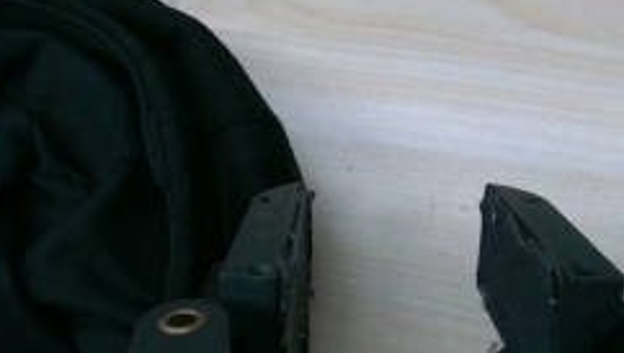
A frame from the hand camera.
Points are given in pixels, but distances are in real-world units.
distance pixel 29,269 to pixel 620,101 = 17.6 centimeters
pixel 581,199 camera range = 16.3 centimeters
measured depth of pixel 6,81 = 18.4 centimeters
depth at pixel 349,112 = 19.8 centimeters
distance camera to pixel 29,269 = 14.1 centimeters
pixel 408,315 vs pixel 620,310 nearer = Pixel 620,310
d(pixel 349,112, pixel 620,310) = 13.8 centimeters
line length pixel 6,81 to pixel 408,315 = 14.6 centimeters
